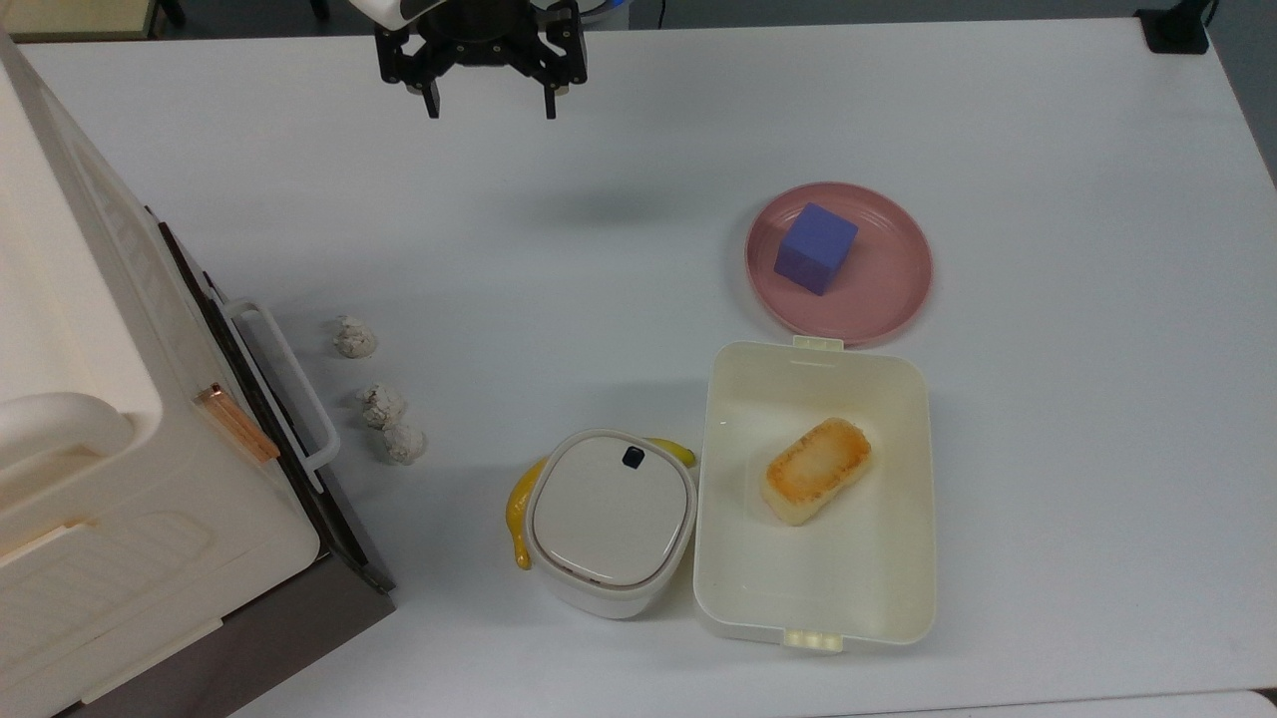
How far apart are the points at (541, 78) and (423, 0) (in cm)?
15.1
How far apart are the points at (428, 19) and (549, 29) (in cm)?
8.6
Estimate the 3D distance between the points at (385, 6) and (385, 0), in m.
0.003
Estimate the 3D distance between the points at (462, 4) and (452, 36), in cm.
3.2
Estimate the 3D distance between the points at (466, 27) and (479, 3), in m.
0.023
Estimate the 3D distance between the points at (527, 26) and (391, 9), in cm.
12.8
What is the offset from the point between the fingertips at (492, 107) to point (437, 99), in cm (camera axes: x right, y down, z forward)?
-4.2, -0.4, -0.9
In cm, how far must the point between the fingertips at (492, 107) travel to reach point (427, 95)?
5.5
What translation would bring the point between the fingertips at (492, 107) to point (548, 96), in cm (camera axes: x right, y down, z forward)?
4.8, 0.0, -2.9
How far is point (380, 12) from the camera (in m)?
0.513
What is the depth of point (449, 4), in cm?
56.9
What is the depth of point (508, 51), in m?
0.635
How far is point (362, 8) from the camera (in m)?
0.521
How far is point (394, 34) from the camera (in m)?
0.626
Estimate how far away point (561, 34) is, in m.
0.626
